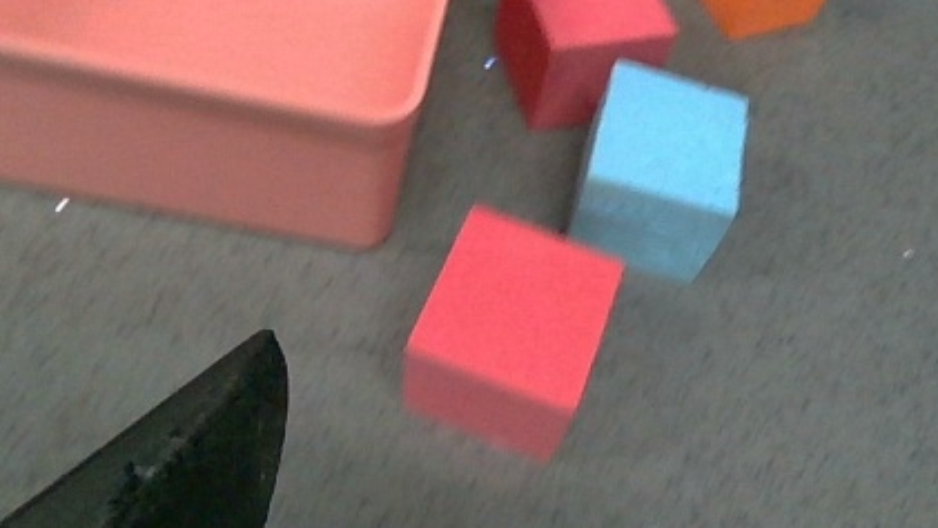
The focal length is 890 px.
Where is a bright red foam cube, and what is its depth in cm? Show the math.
Pixel: (509, 333)
Opposite edges: (470, 432), (548, 233)
Size in the image = √((548 - 470)² + (432 - 233)²) = 214 px
Physical size ≈ 7.8 cm
Depth = focal length × physical size / size in the image = 890 × 7.8 / 214 = 32.4 cm
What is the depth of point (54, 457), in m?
0.299
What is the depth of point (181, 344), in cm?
32.9
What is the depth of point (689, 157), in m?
0.351
